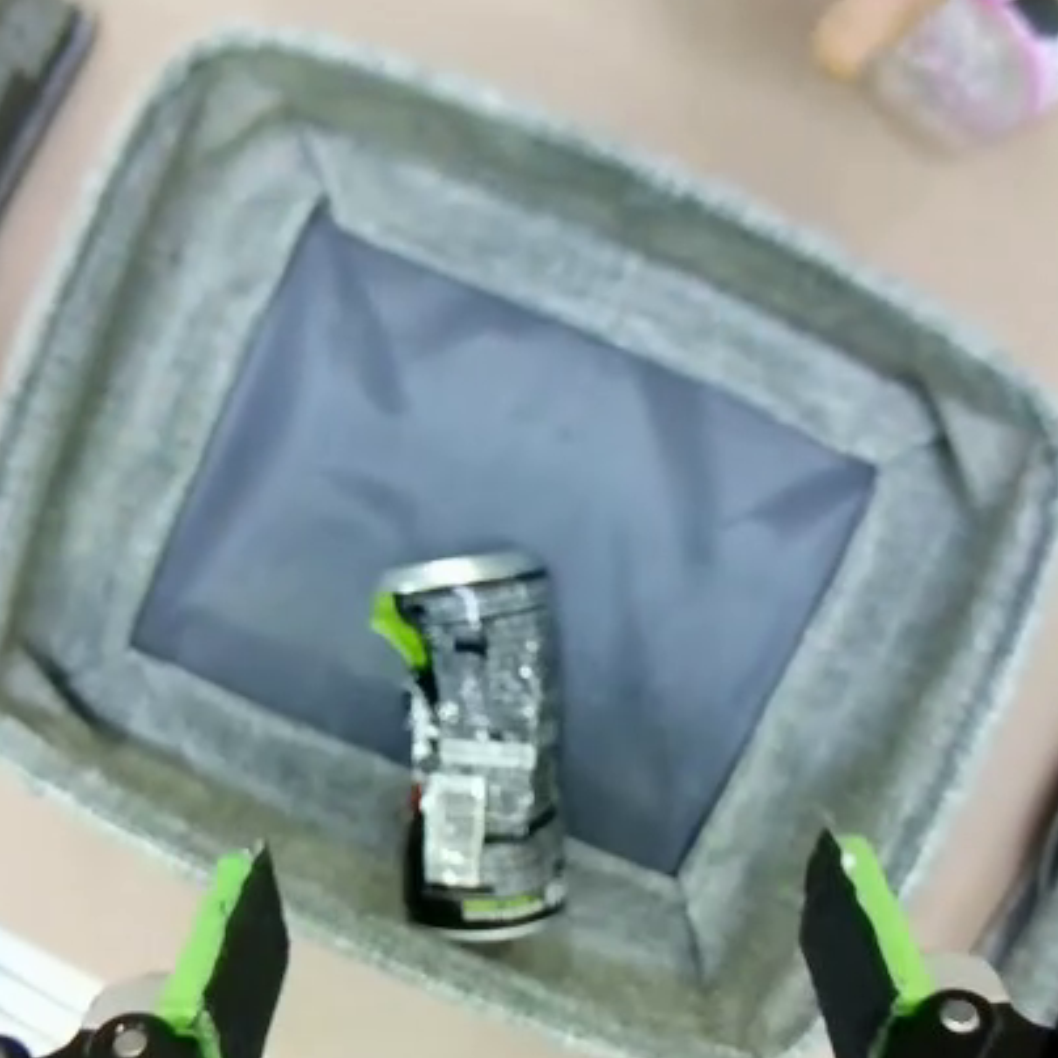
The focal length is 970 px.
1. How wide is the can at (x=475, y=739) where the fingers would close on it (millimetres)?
Looks like 43 mm.
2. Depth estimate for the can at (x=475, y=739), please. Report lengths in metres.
It's 0.273 m away.
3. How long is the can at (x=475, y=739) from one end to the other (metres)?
0.111 m.
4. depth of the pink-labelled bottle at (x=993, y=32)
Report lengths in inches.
It's 9.3 in away.
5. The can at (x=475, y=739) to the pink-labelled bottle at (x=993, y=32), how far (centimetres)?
About 28.2 cm, straight-line.
